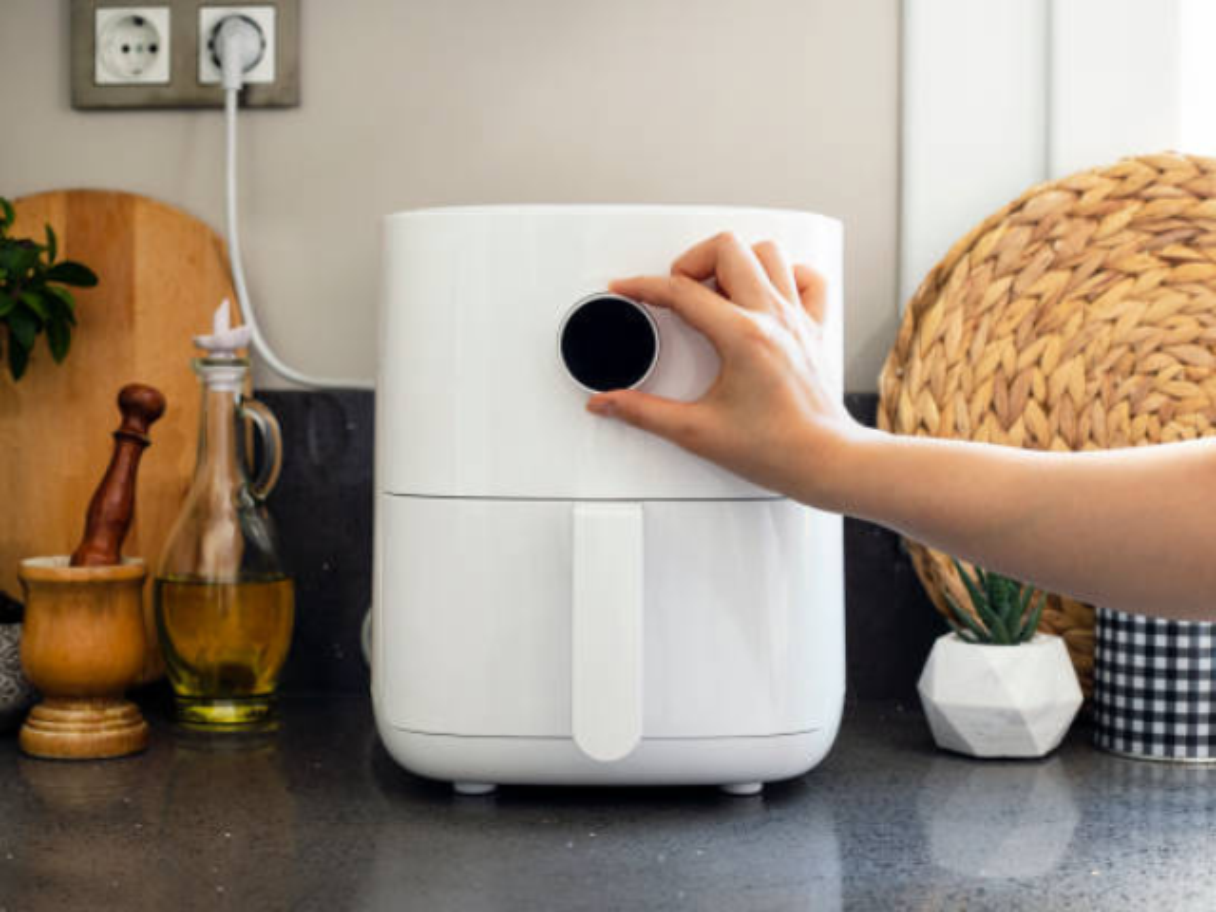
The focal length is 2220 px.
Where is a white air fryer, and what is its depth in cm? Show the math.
Location: (584, 519)
Edges: (498, 211), (658, 781)
Span in the image = √((658 − 498)² + (781 − 211)²) = 592 px
Real span ≈ 30.3 cm
Depth = focal length × real span ÷ span in the image = 2220 × 30.3 ÷ 592 = 113.6 cm
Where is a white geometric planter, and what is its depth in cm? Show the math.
Location: (1000, 696)
Edges: (920, 694), (1080, 698)
Span in the image = √((1080 − 920)² + (698 − 694)²) = 160 px
Real span ≈ 9.0 cm
Depth = focal length × real span ÷ span in the image = 2220 × 9.0 ÷ 160 = 124.9 cm
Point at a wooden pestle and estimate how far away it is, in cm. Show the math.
Location: (118, 479)
Edges: (94, 565), (147, 386)
Span in the image = √((147 − 94)² + (565 − 386)²) = 187 px
Real span ≈ 10.9 cm
Depth = focal length × real span ÷ span in the image = 2220 × 10.9 ÷ 187 = 129.4 cm
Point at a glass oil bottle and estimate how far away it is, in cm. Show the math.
Location: (227, 557)
Edges: (223, 724), (227, 303)
Span in the image = √((227 − 223)² + (724 − 303)²) = 421 px
Real span ≈ 25.2 cm
Depth = focal length × real span ÷ span in the image = 2220 × 25.2 ÷ 421 = 132.9 cm
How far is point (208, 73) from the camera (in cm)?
145.1
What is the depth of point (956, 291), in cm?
137.9
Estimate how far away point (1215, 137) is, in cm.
142.1
